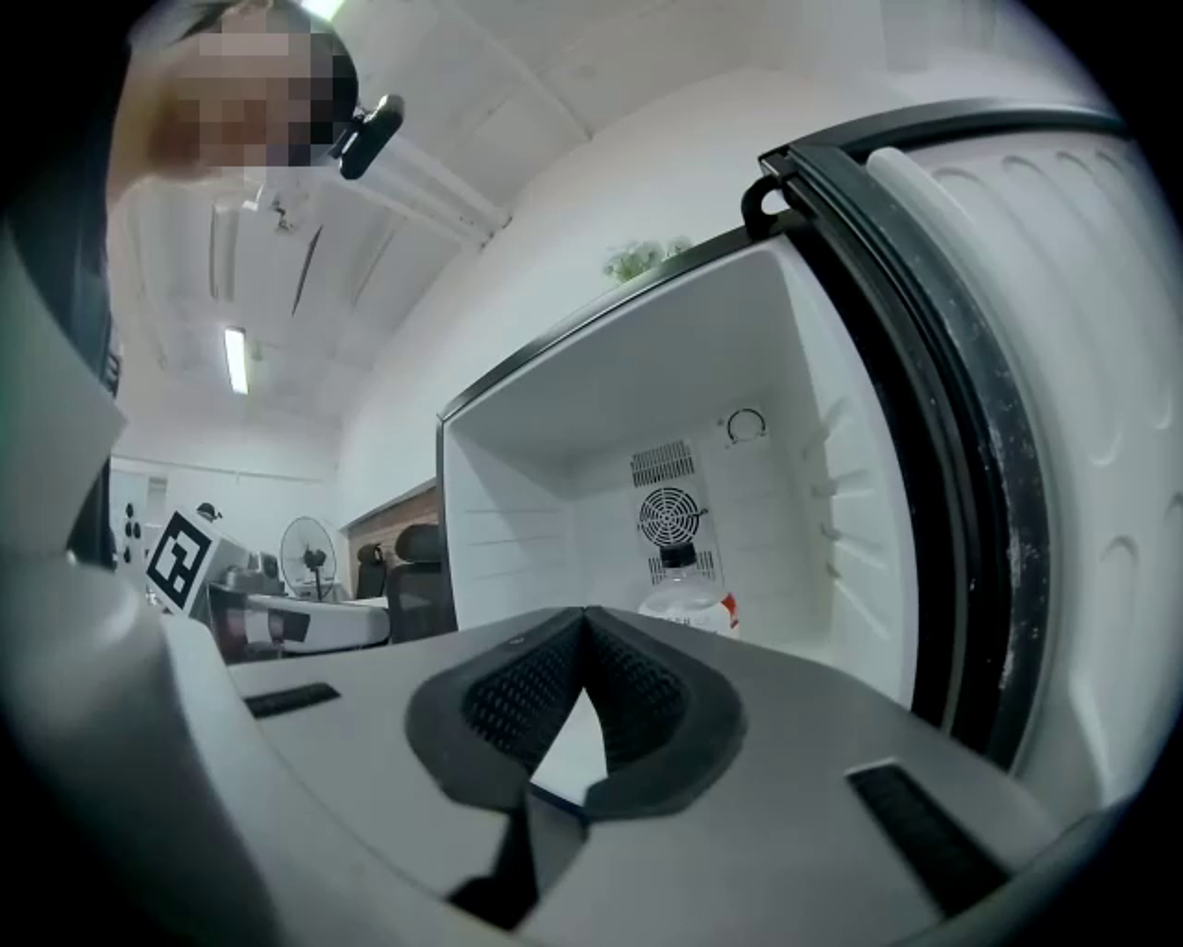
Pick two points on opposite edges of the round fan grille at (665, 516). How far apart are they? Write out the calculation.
True size ≈ 8.1 cm
Edge pixels: (640, 516), (699, 516)
Size in the image = 699 − 640 = 59 px
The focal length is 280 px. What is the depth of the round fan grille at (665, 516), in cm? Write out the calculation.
Depth = focal length × true size / size in the image = 280 × 8.1 / 59 = 38.4 cm
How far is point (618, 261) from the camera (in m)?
0.416
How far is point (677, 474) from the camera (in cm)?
37.3
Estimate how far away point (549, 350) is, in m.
0.231
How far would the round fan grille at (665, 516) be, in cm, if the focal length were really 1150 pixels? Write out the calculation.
Depth = focal length × true size / size in the image = 1150 × 8.1 / 59 = 157.9 cm
